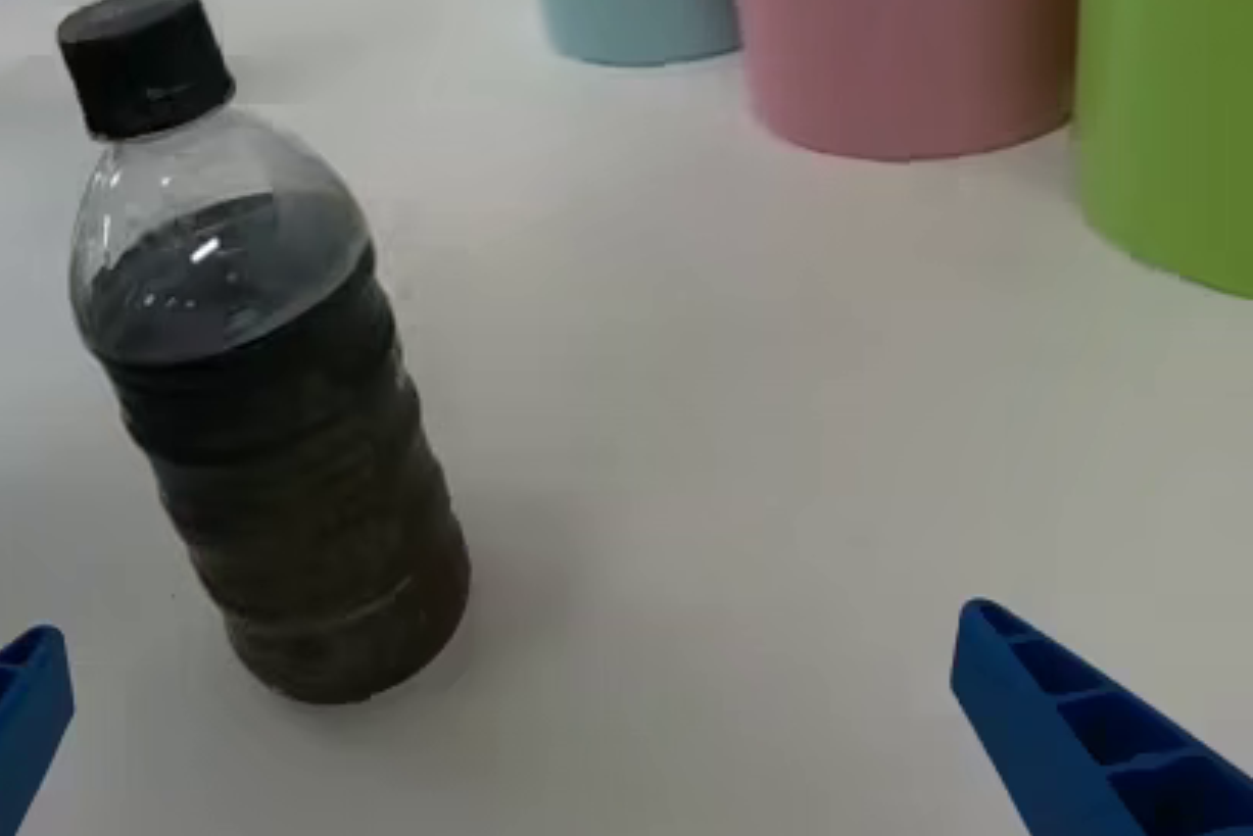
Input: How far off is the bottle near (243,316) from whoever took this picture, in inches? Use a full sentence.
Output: Measured from the camera, the bottle near (243,316) is 9.8 in away.
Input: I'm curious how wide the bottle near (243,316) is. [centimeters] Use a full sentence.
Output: In reality, the bottle near (243,316) is 6.2 cm wide.
